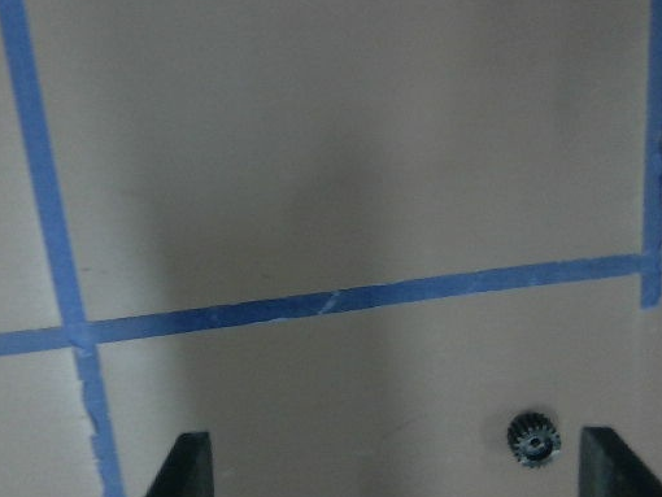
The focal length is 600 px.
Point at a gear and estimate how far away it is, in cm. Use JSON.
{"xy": [532, 435], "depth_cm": 26.8}
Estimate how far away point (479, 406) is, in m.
0.270
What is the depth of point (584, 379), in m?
0.270
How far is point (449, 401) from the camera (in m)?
0.269
